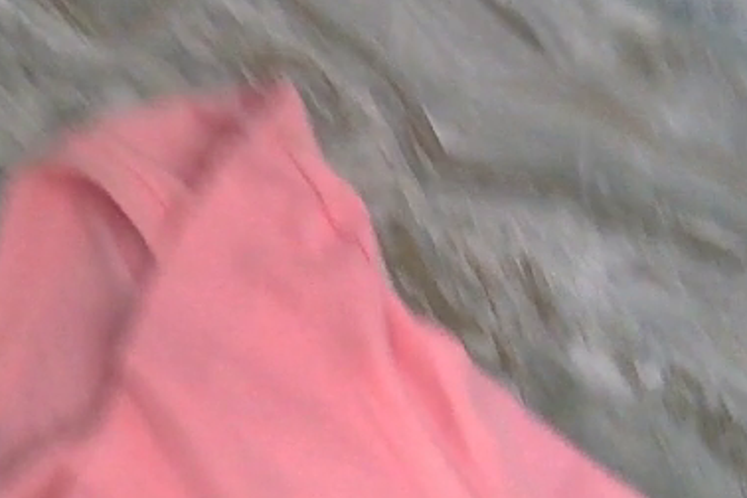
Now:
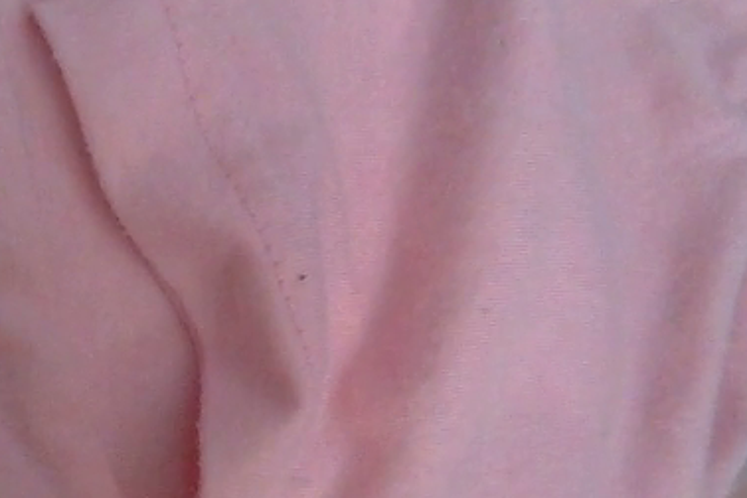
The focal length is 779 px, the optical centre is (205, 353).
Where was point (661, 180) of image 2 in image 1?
[646, 121]
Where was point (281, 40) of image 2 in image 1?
[473, 12]
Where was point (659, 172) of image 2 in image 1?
[645, 117]
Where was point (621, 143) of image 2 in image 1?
[625, 100]
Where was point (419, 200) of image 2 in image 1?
[524, 79]
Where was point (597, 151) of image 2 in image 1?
[612, 98]
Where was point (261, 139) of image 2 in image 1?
[463, 38]
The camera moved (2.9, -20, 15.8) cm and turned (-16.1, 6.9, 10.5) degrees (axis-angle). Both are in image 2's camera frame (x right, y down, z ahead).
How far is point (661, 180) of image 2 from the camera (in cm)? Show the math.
In image 1: (646, 121)
Lens distortion: small
With the camera's turn undone = (646, 121) rotated by (16.1, -6.9, -10.5) degrees = (510, -202)
Shift in y = -202 - 180 = -382 px
Pixels from centre = -202 - 353 = -555 px
Depth = (focal length · move down - pixels from centre · move ahead) / shift = (779 · (-20) - (-555) · 15.8) / (-382) = (-15580 - (-8769)) / (-382) = -6811 / (-382) = 17.8 cm
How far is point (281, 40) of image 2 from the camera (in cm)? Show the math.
In image 1: (473, 12)
Lens distortion: small
With the camera's turn undone = (473, 12) rotated by (16.1, -6.9, -10.5) degrees = (315, -322)
Shift in y = -322 - 40 = -362 px
Pixels from centre = -322 - 353 = -675 px
Depth = (focal length · move down - pixels from centre · move ahead) / shift = (779 · (-20) - (-675) · 15.8) / (-362) = (-15580 - (-10665)) / (-362) = -4915 / (-362) = 13.6 cm
